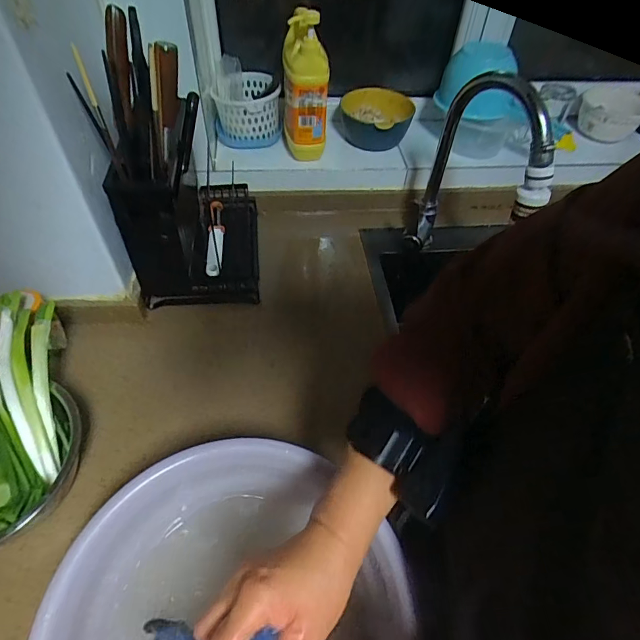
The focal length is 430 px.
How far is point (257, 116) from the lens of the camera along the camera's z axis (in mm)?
810

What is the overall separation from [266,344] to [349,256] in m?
0.254

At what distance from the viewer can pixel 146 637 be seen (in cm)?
39.7

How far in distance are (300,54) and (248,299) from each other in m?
0.394

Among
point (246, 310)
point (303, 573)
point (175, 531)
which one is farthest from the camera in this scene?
point (246, 310)

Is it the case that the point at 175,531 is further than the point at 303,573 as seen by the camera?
Yes

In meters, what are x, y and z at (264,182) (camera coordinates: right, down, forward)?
(-0.109, -0.271, 0.838)

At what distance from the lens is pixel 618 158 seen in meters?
0.975

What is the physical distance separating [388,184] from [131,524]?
0.744m

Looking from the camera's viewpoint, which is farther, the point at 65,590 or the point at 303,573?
the point at 65,590

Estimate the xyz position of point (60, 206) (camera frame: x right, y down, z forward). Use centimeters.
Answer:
(-33.1, -14.5, 54.4)

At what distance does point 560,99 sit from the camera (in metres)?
0.885

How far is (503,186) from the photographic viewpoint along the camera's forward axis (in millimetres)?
930

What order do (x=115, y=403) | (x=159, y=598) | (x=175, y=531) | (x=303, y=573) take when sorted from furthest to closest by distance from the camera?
(x=115, y=403)
(x=175, y=531)
(x=159, y=598)
(x=303, y=573)

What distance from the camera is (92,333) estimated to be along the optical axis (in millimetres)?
663

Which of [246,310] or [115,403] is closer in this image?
[115,403]

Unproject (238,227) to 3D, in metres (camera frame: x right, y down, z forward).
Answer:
(-0.168, -0.189, 0.871)

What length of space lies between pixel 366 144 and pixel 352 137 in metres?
0.032

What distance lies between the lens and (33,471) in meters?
0.482

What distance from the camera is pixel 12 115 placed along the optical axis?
45.3cm

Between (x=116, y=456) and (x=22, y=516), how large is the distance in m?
0.129

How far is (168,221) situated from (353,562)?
1.544 ft

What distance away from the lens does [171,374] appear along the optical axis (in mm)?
632
